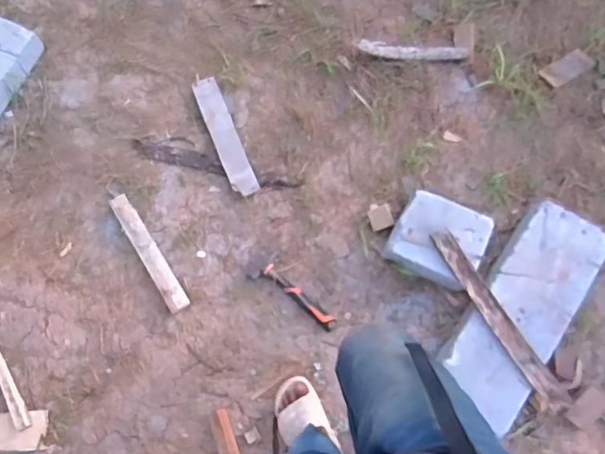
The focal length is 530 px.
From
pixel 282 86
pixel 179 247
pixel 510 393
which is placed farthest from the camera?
pixel 282 86

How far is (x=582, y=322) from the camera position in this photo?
1.445 meters

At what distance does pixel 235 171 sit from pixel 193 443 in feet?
2.472

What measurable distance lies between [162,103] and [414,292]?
3.071 ft

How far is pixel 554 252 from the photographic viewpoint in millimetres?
1429

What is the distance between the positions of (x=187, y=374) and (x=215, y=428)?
0.501 ft

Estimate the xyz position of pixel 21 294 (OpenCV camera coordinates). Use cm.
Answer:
(-80.3, 19.3, 143.8)

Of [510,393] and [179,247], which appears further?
[179,247]

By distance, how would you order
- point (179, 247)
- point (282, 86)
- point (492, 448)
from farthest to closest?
point (282, 86) → point (179, 247) → point (492, 448)

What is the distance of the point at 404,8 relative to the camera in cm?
172.1

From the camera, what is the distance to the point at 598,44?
5.616ft

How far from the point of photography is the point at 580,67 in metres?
1.661

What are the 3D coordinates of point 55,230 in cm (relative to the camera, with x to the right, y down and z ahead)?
(-73.4, 1.2, 149.3)

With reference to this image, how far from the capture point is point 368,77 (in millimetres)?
1655

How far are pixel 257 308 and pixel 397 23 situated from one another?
3.309 feet

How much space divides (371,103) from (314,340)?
0.725 m

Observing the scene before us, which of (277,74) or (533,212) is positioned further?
(277,74)

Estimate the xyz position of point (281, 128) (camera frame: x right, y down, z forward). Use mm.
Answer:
(-71, -305, 1614)

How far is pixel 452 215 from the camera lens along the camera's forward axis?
1.427 m

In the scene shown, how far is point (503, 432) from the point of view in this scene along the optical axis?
4.332 ft

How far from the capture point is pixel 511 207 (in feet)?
5.064

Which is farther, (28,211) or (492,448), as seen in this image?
(28,211)

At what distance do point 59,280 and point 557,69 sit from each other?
160.2cm
